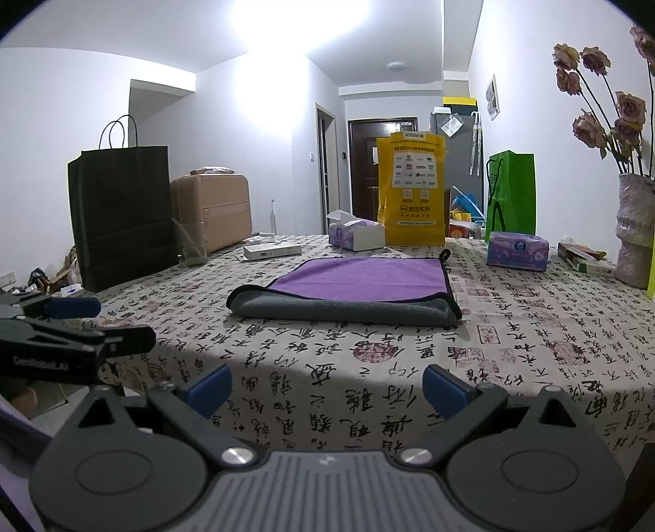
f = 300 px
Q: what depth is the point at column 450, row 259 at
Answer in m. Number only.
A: 0.64
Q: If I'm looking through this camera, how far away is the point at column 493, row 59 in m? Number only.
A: 1.61
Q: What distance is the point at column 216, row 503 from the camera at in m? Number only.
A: 0.04
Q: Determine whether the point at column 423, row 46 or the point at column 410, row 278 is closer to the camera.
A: point at column 410, row 278
